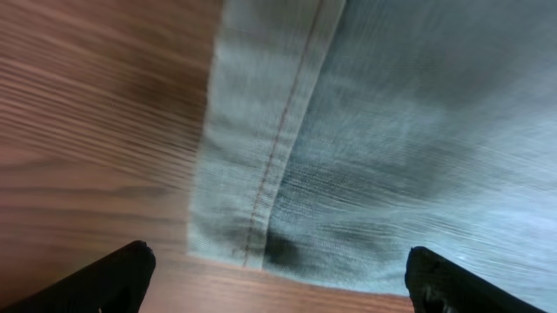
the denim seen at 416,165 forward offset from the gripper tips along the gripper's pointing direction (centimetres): 3.1
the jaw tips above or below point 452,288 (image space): above
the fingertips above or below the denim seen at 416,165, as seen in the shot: below
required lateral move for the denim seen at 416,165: right
